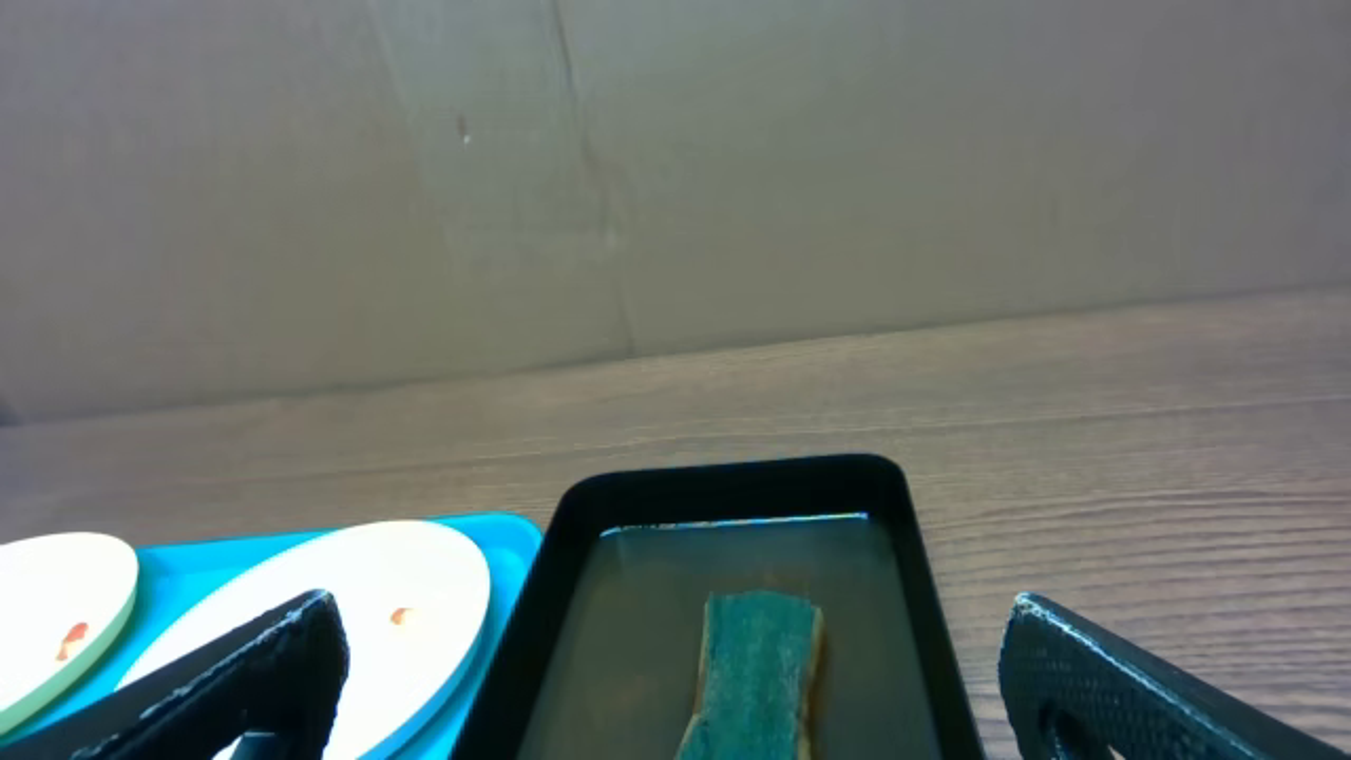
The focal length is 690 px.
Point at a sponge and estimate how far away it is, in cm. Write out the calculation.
Position in the image: (758, 666)
Opposite edges: (701, 673), (812, 683)
Apparent span = sqrt((812 - 701)^2 + (683 - 673)^2) = 111 px
Real span ≈ 4.4 cm
Distance from the camera = focal length * real span / apparent span = 690 * 4.4 / 111 = 27.4 cm
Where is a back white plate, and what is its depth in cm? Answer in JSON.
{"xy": [362, 602], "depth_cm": 39.1}
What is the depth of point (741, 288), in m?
0.61
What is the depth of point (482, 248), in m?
0.62
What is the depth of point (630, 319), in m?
0.64
